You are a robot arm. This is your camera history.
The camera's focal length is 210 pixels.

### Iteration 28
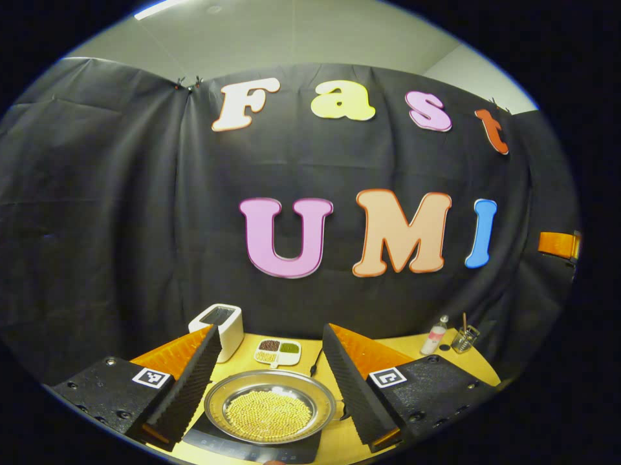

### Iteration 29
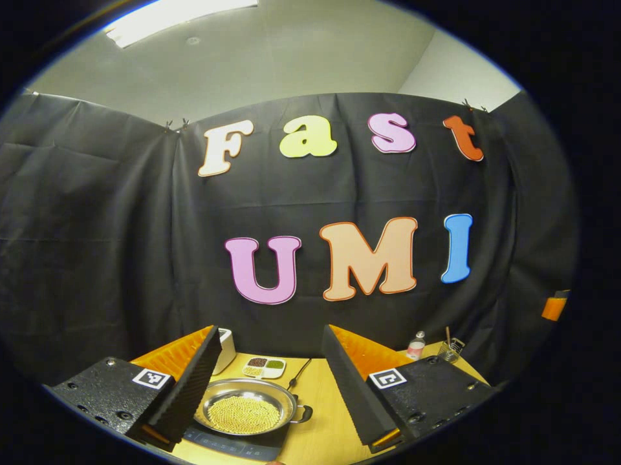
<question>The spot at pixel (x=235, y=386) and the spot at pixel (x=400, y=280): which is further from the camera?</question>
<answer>the spot at pixel (x=400, y=280)</answer>
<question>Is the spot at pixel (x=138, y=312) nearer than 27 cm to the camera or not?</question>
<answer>nope</answer>
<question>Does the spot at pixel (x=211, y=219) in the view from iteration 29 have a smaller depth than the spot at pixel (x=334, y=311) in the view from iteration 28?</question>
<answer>nope</answer>
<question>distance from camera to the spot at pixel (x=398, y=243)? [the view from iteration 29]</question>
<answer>about 67.1 cm</answer>
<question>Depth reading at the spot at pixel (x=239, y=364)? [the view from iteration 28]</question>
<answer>about 49.9 cm</answer>
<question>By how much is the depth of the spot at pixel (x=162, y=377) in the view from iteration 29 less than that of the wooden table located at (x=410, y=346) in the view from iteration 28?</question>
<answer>56.6 cm</answer>
